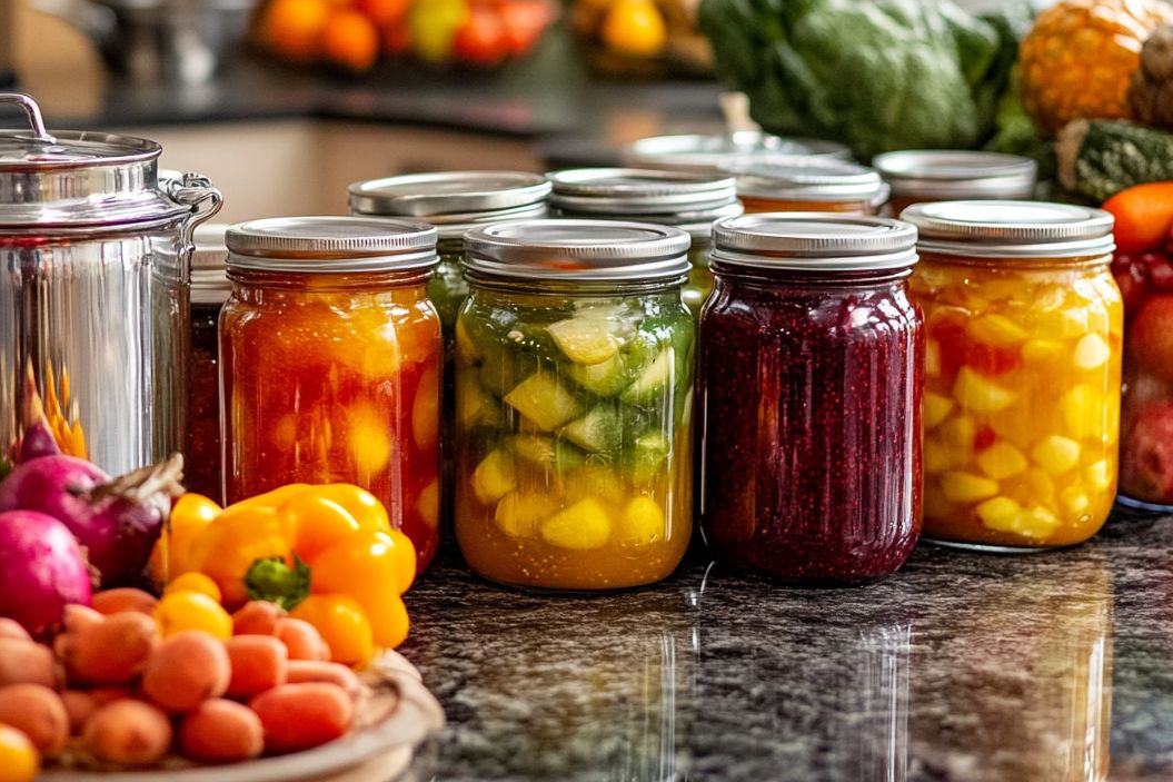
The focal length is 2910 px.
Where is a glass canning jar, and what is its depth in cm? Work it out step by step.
Location: (573, 404)
Edge pixels: (570, 587), (576, 220)
Size in the image = √((576 - 570)² + (587 - 220)²) = 367 px
Actual size ≈ 13.4 cm
Depth = focal length × actual size / size in the image = 2910 × 13.4 / 367 = 106.3 cm
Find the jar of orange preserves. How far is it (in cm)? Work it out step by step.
Location: (334, 364)
Edge pixels: (306, 216), (418, 570)
Size in the image = √((418 - 306)² + (570 - 216)²) = 371 px
Actual size ≈ 13.5 cm
Depth = focal length × actual size / size in the image = 2910 × 13.5 / 371 = 105.9 cm
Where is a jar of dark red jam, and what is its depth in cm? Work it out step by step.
Location: (812, 397)
Edge pixels: (808, 214), (812, 581)
Size in the image = √((812 - 808)² + (581 - 214)²) = 367 px
Actual size ≈ 13.6 cm
Depth = focal length × actual size / size in the image = 2910 × 13.6 / 367 = 107.8 cm
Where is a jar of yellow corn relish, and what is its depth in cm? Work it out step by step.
Location: (1017, 370)
Edge pixels: (1012, 201), (1023, 546)
Size in the image = √((1023 - 1012)² + (546 - 201)²) = 345 px
Actual size ≈ 13.4 cm
Depth = focal length × actual size / size in the image = 2910 × 13.4 / 345 = 113.0 cm
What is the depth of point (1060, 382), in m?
1.11
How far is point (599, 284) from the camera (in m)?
1.04
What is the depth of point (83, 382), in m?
1.03
